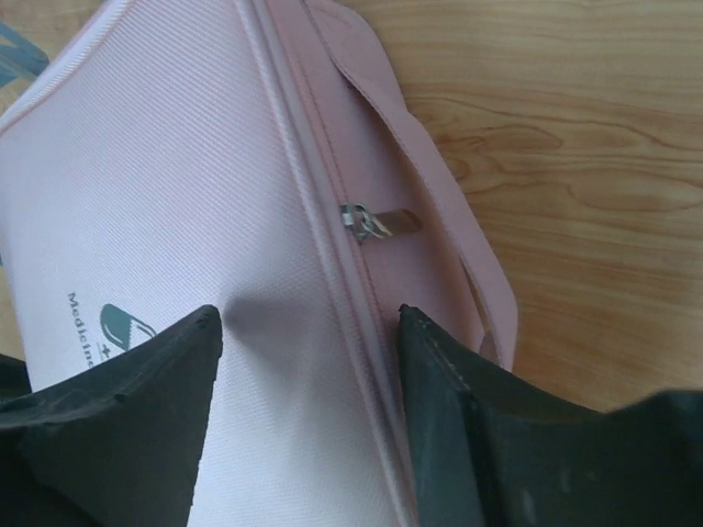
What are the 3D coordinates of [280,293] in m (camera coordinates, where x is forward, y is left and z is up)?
(0.137, 0.021, -0.009)

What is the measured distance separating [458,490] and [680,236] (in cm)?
14.8

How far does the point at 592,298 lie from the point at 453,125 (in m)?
0.092

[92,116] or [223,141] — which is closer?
[223,141]

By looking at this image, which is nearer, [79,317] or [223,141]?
[223,141]

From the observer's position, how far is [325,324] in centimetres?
13.2

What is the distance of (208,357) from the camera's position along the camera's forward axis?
0.426 feet

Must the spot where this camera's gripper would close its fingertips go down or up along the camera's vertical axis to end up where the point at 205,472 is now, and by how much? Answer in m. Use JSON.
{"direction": "down", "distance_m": 0.059}

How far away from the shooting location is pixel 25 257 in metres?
0.216

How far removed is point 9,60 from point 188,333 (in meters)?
0.294

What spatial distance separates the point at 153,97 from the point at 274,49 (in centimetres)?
5.0

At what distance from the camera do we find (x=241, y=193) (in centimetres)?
14.0

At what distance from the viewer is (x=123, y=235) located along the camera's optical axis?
17.1 cm

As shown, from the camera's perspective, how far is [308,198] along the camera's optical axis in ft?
0.423

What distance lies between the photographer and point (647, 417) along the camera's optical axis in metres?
0.037

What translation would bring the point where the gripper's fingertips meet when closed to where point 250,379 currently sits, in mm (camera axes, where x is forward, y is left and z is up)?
(1, 17, -20)

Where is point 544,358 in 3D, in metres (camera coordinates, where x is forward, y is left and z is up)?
(0.204, -0.081, -0.040)

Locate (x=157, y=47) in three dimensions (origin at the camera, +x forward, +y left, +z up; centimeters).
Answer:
(15.0, 6.4, 7.1)

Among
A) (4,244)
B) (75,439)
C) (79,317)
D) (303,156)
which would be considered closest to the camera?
(75,439)

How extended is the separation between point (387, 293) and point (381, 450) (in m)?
0.043

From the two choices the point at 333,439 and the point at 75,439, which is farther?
the point at 333,439

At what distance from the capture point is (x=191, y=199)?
5.92 inches

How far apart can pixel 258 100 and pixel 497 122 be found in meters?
0.112

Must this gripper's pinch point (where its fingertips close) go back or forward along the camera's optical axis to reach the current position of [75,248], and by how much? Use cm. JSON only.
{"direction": "forward", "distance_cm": 4.2}

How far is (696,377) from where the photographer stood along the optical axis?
0.178 metres

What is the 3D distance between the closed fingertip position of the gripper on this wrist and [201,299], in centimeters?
3.6

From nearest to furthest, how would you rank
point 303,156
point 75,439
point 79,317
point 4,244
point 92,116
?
point 75,439
point 303,156
point 92,116
point 79,317
point 4,244
